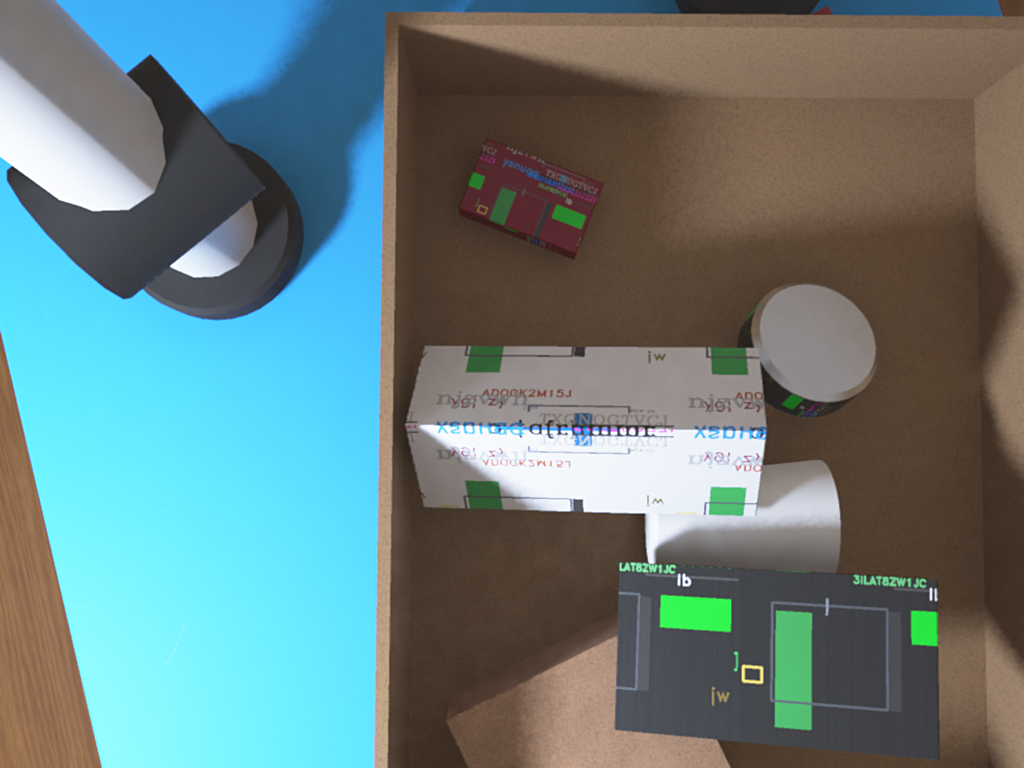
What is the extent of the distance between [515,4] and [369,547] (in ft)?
1.275

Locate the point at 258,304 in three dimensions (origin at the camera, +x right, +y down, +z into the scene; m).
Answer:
(-0.169, -0.053, 0.679)

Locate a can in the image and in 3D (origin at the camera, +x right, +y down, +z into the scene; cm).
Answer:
(810, 348), at (18.8, -2.2, 64.0)

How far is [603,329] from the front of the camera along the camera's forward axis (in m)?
0.691

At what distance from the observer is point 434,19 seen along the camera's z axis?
584 millimetres

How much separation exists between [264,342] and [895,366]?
16.94 inches

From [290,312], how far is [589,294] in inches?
8.07

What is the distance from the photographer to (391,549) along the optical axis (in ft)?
1.869

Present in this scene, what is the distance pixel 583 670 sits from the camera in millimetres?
613

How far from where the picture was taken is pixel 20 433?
1.420 metres

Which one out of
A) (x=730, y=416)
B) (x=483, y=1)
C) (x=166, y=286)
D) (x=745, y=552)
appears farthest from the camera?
(x=483, y=1)

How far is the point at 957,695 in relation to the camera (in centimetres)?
67.6

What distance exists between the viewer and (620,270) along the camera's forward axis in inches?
27.31

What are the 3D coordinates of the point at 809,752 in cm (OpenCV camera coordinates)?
(19.8, 24.5, 67.4)

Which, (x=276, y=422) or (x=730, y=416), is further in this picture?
(x=276, y=422)

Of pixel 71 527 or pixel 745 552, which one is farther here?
pixel 71 527

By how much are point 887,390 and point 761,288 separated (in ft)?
0.359

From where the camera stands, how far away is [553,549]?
26.86 inches
